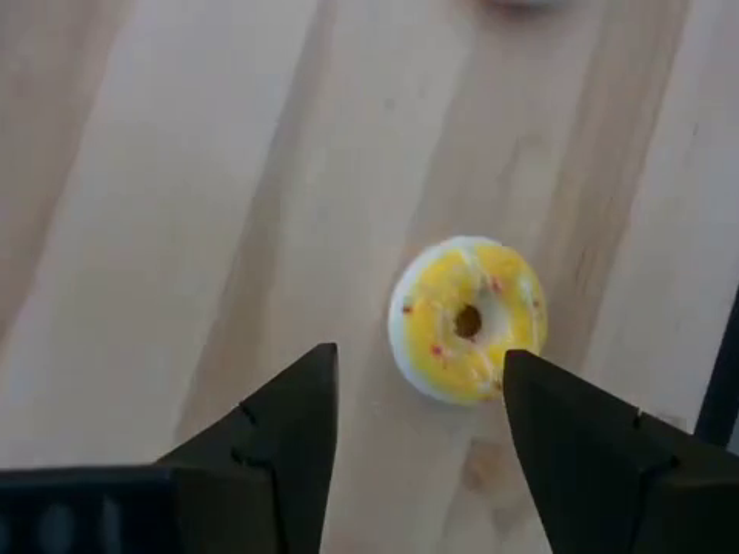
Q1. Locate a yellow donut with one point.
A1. (470,320)

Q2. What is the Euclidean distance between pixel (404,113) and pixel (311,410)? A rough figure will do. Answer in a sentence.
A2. The straight-line distance between pixel (404,113) and pixel (311,410) is 0.12 m.

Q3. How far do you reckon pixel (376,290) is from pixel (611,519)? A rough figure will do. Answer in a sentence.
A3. Taking depth into account, pixel (376,290) and pixel (611,519) are 0.11 m apart.

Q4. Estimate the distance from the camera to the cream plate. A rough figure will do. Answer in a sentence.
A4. The camera can't see the cream plate from here.

